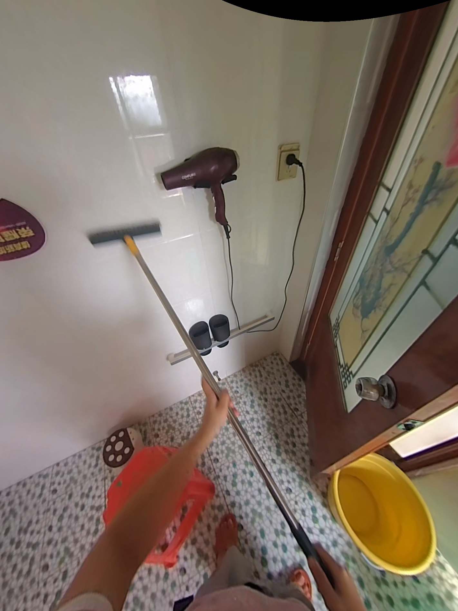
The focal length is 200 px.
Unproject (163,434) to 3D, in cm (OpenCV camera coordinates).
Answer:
(-44.7, 88.4, 136.1)

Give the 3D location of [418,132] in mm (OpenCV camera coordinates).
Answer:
(444, -405, 465)

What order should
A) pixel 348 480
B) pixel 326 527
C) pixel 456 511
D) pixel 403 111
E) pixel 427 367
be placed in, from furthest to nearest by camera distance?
pixel 348 480
pixel 326 527
pixel 456 511
pixel 403 111
pixel 427 367

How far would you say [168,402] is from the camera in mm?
1491

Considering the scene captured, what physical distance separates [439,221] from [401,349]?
269 millimetres

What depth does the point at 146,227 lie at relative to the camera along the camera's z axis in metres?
0.660

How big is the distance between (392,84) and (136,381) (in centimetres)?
187.4

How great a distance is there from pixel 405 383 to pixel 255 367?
1.293 meters

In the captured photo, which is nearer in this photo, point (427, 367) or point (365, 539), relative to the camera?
point (427, 367)

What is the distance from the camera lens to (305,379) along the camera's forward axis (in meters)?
1.506

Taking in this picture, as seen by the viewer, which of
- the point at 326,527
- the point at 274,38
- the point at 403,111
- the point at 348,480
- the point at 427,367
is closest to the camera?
the point at 427,367

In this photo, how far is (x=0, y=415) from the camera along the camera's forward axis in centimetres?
108.1

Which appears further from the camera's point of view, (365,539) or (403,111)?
(365,539)

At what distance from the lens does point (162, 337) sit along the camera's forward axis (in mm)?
1442

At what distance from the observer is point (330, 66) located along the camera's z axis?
62.7 cm

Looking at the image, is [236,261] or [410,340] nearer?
[410,340]

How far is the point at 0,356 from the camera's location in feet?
3.297

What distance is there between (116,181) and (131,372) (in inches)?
49.52

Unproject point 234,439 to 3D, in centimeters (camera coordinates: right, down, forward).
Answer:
(3.5, 87.4, 130.0)

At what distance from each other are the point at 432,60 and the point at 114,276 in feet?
3.468

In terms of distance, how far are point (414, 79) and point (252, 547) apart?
6.078ft

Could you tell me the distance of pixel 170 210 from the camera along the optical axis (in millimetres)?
677

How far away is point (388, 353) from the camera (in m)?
0.496
